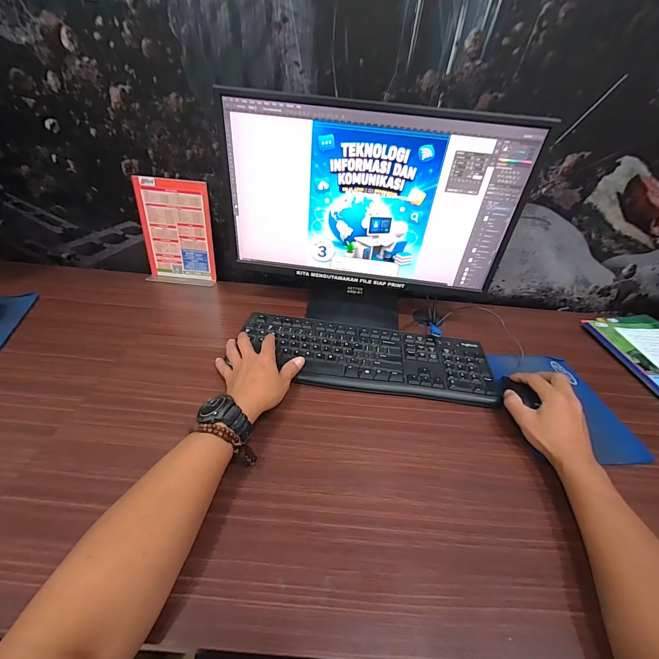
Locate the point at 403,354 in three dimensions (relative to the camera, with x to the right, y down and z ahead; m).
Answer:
(0.129, 0.043, 0.536)

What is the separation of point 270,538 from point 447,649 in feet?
0.598

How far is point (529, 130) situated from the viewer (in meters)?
0.446

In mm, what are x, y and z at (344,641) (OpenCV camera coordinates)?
(13, 271, 269)

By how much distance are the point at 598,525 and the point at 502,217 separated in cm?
43.8

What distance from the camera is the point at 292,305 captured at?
66.8 cm

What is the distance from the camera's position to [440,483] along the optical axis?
380 millimetres

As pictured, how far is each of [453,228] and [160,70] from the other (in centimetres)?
56.7

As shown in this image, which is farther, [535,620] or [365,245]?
[365,245]

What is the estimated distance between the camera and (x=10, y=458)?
1.186 feet

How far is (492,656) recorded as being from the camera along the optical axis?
0.870 ft

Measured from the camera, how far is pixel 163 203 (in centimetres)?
64.7

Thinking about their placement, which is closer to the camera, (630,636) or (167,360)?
(630,636)

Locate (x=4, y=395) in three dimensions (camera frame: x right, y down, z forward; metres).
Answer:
(-0.438, 0.089, 0.417)

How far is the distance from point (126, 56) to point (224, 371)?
55.1 cm

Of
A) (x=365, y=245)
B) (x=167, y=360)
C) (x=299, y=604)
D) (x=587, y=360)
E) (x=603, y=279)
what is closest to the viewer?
(x=299, y=604)

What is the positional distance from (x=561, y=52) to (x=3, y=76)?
93.5cm

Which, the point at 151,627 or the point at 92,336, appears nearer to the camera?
the point at 151,627

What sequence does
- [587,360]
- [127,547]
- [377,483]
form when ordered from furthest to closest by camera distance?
[587,360], [377,483], [127,547]

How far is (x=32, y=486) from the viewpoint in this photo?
347 millimetres

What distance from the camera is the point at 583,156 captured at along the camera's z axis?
0.569 meters

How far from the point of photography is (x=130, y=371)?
0.487 meters

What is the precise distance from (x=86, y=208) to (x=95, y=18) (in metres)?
0.330
